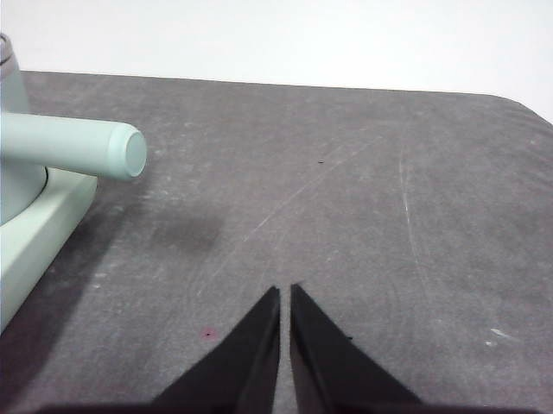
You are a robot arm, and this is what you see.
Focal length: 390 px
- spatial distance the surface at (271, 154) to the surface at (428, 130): 9.6 inches
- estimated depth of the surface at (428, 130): 21.9 inches
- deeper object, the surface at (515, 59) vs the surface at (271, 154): the surface at (515, 59)
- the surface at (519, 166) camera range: 18.9 inches
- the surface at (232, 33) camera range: 25.3 inches
